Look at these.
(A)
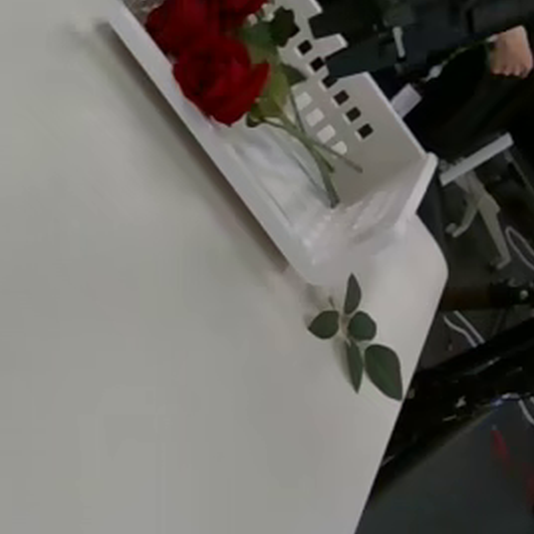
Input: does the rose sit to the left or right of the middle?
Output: left
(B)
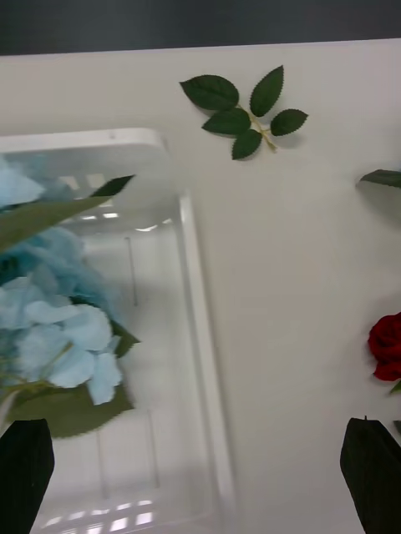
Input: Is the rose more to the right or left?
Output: right
